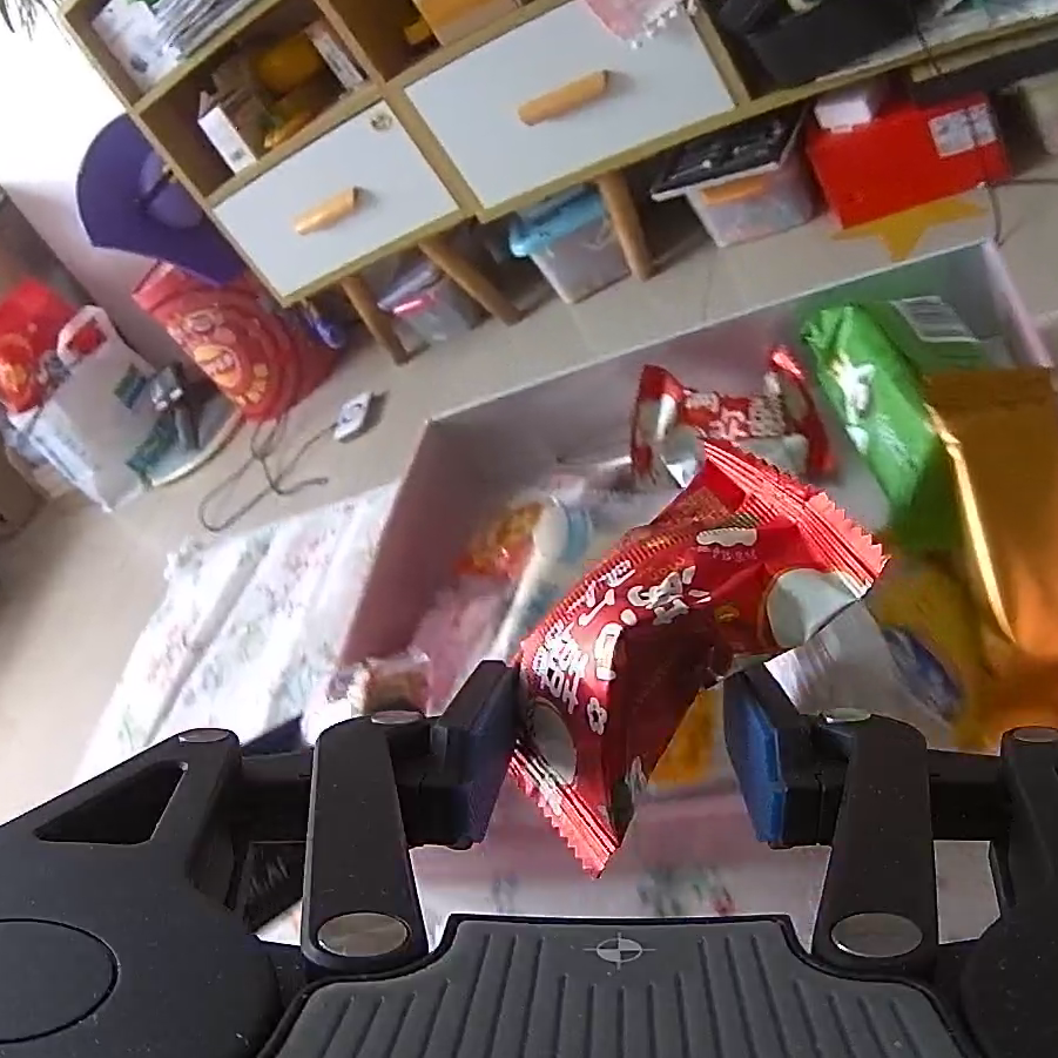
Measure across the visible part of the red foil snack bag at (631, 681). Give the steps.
Real size: about 6.3 cm
Opposite edges: (526, 793), (814, 490)
Apparent size = sqrt((814 - 526)^2 + (793 - 490)^2) = 418 px
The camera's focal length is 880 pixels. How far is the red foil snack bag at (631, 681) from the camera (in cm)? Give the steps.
Distance = focal length * real size / apparent size = 880 * 6.3 / 418 = 13.3 cm
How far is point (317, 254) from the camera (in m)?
1.210
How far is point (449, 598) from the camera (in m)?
0.331
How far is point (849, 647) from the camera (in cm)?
19.9
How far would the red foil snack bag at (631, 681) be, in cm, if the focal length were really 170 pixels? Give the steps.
Distance = focal length * real size / apparent size = 170 * 6.3 / 418 = 2.6 cm
